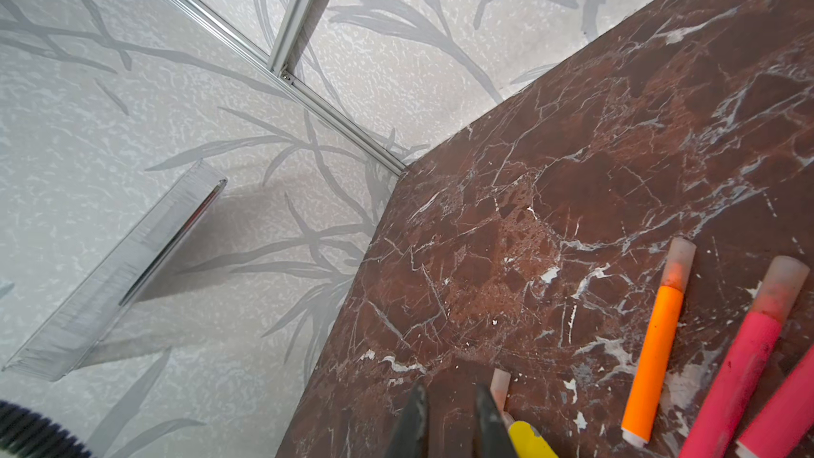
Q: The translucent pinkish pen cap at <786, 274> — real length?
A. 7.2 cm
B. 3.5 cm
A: B. 3.5 cm
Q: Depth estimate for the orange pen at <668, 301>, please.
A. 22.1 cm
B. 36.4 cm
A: A. 22.1 cm
